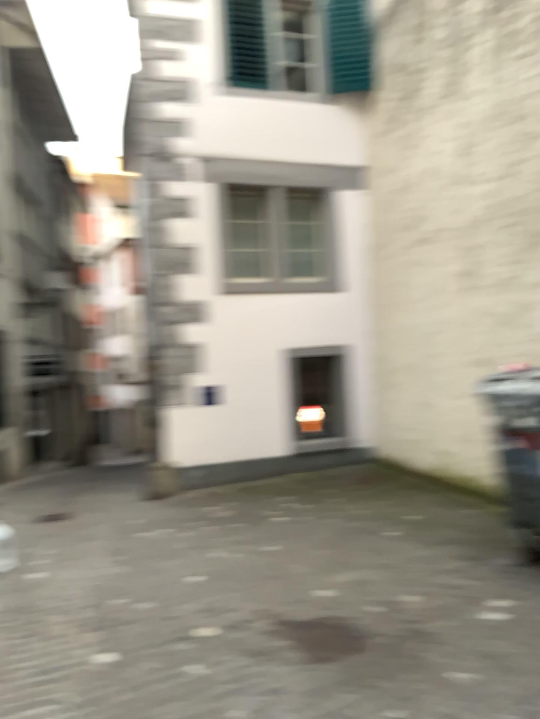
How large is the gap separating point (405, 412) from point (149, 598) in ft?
9.28

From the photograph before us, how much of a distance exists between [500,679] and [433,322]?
1839 millimetres

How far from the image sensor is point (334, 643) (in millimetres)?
3232

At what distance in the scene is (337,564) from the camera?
14.6 ft

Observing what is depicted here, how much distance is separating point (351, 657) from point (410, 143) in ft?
8.02

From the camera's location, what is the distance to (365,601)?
12.3 ft

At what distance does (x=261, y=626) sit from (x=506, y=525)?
2.12 m

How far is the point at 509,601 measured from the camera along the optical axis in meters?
3.49

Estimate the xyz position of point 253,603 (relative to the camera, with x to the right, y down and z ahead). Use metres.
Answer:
(-0.11, 1.57, 3.88)

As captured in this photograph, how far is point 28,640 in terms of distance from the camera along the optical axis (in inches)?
149

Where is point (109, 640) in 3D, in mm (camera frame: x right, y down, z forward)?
(-956, 1679, 3604)

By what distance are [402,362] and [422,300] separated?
343 mm

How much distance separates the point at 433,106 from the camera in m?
1.94

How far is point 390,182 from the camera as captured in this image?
8.49 ft

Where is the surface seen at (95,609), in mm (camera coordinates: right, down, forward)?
(-1186, 1707, 4113)

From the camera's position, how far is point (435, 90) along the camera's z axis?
1.96 meters

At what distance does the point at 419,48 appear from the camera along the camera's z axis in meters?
2.34
